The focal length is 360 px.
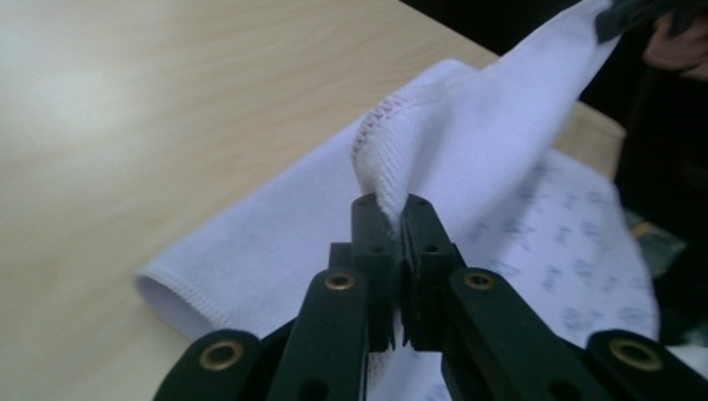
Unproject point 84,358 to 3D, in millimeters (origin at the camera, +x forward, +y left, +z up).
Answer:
(166, 125, -73)

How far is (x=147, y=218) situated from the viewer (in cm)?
21.9

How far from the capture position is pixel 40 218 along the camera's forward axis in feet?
0.66

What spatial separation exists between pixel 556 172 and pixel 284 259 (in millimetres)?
285

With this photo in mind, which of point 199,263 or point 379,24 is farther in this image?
point 379,24

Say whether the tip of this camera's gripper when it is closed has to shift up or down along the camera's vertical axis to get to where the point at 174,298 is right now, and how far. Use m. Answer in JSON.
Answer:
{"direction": "down", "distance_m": 0.044}

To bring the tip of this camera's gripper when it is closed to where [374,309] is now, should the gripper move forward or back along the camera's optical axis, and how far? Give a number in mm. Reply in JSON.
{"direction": "back", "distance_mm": 34}

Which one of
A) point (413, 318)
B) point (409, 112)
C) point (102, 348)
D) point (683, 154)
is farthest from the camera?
point (683, 154)

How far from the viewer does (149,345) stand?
0.18 meters

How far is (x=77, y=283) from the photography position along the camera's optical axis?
0.608 feet

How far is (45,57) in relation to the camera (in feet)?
0.93

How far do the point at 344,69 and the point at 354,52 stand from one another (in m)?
0.05

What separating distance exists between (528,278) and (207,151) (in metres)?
0.25

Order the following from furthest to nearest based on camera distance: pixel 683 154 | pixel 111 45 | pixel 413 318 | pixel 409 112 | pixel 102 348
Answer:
pixel 683 154
pixel 111 45
pixel 102 348
pixel 409 112
pixel 413 318

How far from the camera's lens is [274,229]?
9.16 inches

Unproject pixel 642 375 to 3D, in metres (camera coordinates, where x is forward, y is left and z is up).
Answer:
(0.051, -0.041, -0.025)

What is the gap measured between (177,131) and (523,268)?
278 mm

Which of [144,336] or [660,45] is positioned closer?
[144,336]

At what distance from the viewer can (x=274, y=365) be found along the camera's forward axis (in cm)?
6.4

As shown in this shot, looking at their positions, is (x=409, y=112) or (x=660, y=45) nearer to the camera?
(x=409, y=112)

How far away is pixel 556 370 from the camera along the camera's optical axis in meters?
0.05

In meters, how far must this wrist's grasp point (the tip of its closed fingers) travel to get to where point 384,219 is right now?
0.01

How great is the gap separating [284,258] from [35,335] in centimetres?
12.1

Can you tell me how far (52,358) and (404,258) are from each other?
175mm

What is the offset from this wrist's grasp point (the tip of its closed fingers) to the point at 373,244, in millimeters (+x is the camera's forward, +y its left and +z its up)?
(-30, 5, -3)

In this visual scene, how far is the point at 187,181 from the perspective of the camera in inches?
9.62

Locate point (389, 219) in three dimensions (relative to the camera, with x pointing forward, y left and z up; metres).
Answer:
(0.104, -0.010, -0.005)
